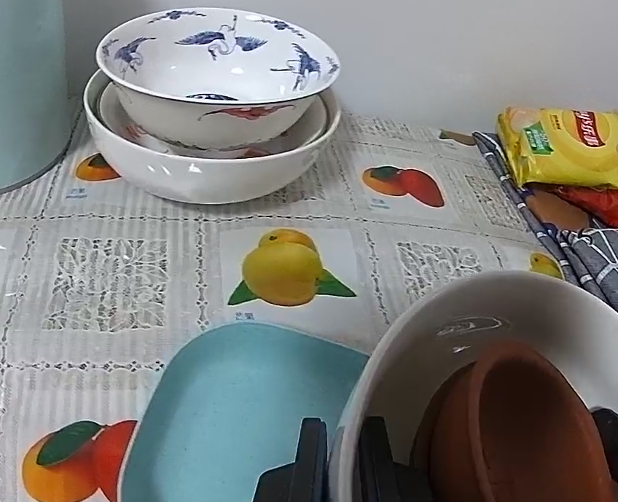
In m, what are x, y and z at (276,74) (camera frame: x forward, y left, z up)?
(0.374, 0.030, 0.156)

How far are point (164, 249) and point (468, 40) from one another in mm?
395

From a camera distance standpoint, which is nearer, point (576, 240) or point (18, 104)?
point (18, 104)

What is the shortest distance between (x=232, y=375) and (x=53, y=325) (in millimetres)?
117

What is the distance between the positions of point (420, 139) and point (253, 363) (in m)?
0.35

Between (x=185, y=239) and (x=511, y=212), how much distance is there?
12.90 inches

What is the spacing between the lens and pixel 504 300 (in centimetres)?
12.7

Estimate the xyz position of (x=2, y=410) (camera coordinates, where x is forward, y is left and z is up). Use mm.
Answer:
(195, 172, -80)

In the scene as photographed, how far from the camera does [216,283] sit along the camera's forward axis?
0.28 meters

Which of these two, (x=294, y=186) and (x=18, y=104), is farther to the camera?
(x=294, y=186)

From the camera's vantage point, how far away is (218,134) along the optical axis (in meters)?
0.28

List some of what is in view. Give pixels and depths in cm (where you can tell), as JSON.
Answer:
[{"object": "crane-patterned bowl", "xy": [216, 66], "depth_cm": 37.8}, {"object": "blue plate", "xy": [232, 416], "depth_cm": 21.7}, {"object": "table", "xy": [108, 276], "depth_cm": 26.9}, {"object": "big bowl", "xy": [530, 335]}]

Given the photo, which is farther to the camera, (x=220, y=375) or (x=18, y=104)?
(x=18, y=104)

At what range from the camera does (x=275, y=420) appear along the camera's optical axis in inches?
8.70

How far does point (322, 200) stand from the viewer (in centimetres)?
36.2

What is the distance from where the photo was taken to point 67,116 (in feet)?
1.09

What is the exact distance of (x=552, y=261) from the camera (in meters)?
0.39

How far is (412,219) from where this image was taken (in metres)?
0.38
